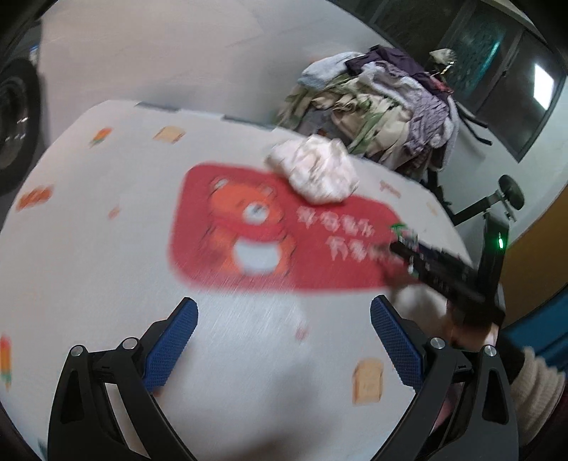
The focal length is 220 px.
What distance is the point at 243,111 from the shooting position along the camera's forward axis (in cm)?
94.6

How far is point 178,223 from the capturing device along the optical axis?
20.2 centimetres

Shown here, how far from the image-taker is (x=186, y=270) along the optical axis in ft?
0.583

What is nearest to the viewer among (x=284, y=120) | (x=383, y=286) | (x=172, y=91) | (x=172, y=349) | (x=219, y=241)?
(x=172, y=349)

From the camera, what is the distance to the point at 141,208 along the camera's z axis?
0.628 ft

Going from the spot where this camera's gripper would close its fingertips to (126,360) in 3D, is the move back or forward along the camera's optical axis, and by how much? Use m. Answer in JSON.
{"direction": "back", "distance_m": 0.077}

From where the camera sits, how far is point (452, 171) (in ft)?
3.580

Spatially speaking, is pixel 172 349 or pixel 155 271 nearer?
pixel 172 349

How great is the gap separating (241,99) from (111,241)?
0.983 meters

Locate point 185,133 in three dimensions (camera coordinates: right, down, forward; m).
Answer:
(-0.153, -0.161, 0.294)

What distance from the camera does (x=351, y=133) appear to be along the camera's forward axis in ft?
2.344

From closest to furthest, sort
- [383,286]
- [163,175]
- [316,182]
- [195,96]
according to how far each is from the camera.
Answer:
[163,175]
[383,286]
[316,182]
[195,96]

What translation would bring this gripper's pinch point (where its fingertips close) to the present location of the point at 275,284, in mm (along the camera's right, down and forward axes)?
(-6, 12, 74)

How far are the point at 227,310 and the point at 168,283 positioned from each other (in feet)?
0.182

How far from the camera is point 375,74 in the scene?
611 millimetres

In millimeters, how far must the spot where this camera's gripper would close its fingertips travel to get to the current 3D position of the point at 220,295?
72

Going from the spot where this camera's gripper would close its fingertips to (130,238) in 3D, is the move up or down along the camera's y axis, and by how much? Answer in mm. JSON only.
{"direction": "up", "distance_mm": 32}

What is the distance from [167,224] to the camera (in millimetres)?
196

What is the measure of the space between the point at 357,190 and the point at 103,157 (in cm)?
41.7

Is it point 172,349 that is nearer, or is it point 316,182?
point 172,349

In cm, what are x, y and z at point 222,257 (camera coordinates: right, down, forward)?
(-5.6, 2.0, 20.0)

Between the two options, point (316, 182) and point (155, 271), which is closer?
point (155, 271)

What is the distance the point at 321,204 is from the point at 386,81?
0.733 meters

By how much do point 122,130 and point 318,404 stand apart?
1.406ft

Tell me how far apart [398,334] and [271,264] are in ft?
0.497

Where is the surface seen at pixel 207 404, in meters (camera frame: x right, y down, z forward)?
(-0.055, 0.125, 0.118)

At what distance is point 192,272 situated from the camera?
178mm
